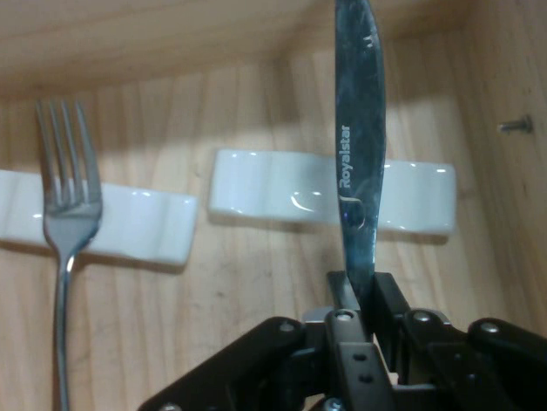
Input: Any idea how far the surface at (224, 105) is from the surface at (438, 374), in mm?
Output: About 181 mm.
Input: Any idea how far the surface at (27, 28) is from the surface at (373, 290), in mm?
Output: About 165 mm.
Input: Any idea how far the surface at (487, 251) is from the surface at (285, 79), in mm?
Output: About 123 mm.
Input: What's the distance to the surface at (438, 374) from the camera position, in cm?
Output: About 10.7 cm.
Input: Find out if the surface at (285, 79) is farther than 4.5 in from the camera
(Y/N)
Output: Y.
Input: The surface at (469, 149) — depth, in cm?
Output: About 24.5 cm.
